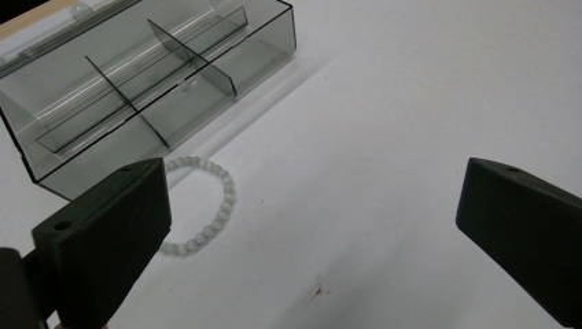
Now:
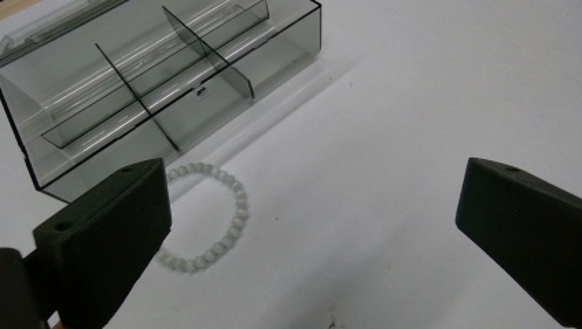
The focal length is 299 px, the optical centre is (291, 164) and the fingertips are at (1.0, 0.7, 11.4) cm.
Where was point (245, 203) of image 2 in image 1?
[232, 189]
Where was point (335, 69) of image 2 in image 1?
[311, 65]
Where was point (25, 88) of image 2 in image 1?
[20, 101]
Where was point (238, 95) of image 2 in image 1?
[221, 94]
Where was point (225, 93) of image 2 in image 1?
[208, 92]
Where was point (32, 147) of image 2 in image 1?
[28, 149]
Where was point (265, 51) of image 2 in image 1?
[243, 51]
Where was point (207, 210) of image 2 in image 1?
[197, 198]
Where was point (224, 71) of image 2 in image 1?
[204, 70]
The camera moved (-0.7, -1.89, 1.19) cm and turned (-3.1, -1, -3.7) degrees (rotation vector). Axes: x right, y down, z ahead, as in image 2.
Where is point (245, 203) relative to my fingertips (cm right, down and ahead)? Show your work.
Match in image 1: (232, 189)
Lens distortion: small
With the camera's turn undone = (232, 189) rotated by (3.1, 1, 3.7) degrees = (237, 169)
Parallax in y = 169 - 203 = -34 px
Pixels from centre = 169 - 164 = 5 px
Depth = (focal length * move down - pixels from centre * move ahead) / parallax = (299 * (-1.89) - 5 * 1.19) / (-34) = (-565.11 - 5.95) / (-34) = -571.06 / (-34) = 16.8 cm
Right of the camera = (x - centre x) * depth / focal length = (245 - 291) * 16.8 / 299 = -2.6 cm
Down from the camera = (y - centre y) * depth / focal length = (203 - 164) * 16.8 / 299 = 2.2 cm
From the fingertips = (right, down, depth) - fingertips = (-2.6, 2.2, 16.8) - (1.0, 0.7, 11.4) = (-3.6, 1.5, 5.4) cm
Between the fingers? no
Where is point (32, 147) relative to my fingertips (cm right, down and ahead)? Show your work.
Match in image 1: (28, 149)
Lens distortion: small
With the camera's turn undone = (28, 149) rotated by (3.1, 1, 3.7) degrees = (38, 116)
Parallax in y = 116 - 147 = -31 px
Pixels from centre = 116 - 164 = -48 px
Depth = (focal length * move down - pixels from centre * move ahead) / parallax = (299 * (-1.89) - (-48) * 1.19) / (-31) = (-565.11 - (-57.12)) / (-31) = -507.99 / (-31) = 16.4 cm
Right of the camera: about -14.4 cm
Down from the camera: about -1.0 cm
From the fingertips = (right, down, depth) - fingertips = (-14.4, -1.0, 16.4) - (1.0, 0.7, 11.4) = (-15.4, -1.7, 5.0) cm
Between the fingers? no
